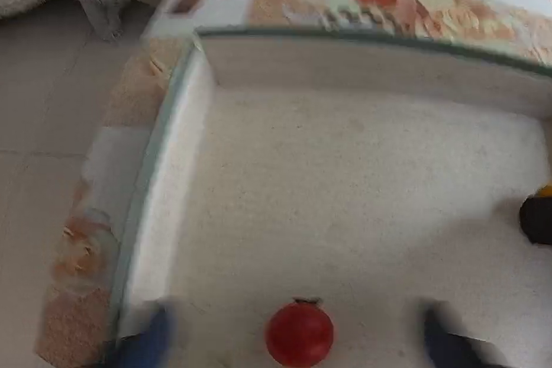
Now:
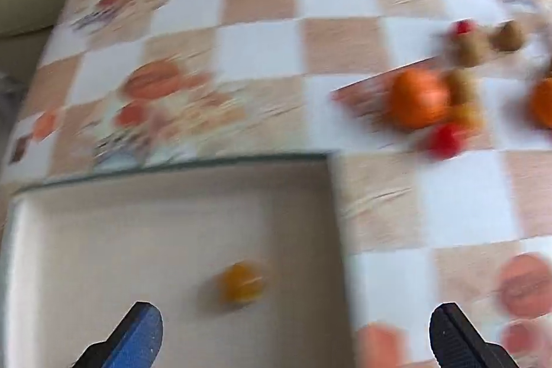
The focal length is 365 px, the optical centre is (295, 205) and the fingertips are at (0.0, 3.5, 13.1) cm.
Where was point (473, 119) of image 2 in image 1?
out of view
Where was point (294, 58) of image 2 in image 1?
[549, 3]
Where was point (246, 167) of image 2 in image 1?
[545, 87]
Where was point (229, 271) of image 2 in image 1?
[530, 196]
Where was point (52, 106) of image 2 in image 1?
out of view
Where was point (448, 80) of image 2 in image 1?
out of view
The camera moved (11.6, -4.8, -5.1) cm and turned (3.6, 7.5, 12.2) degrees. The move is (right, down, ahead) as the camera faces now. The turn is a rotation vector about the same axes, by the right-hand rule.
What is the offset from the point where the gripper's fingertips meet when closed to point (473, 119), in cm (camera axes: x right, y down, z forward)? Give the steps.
In image 1: out of view, so can't triangulate
Depth by eye ≈ 21.5 cm
Right of the camera ≈ 11.7 cm
Down from the camera ≈ -5.6 cm
From the fingertips = (right, down, depth) - fingertips = (11.7, -5.6, 21.5) - (0.0, 3.5, 13.1) = (11.7, -9.1, 8.4) cm
Between the fingers? no
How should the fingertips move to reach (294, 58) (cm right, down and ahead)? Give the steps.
In image 1: (549, 3)
Lens distortion: too large to triangulate
Depth by eye ≈ 25.4 cm
Right of the camera ≈ 0.0 cm
Down from the camera ≈ -10.8 cm
From the fingertips = (right, down, depth) - fingertips = (0.0, -10.8, 25.4) - (0.0, 3.5, 13.1) = (0.0, -14.3, 12.3) cm
Between the fingers? no
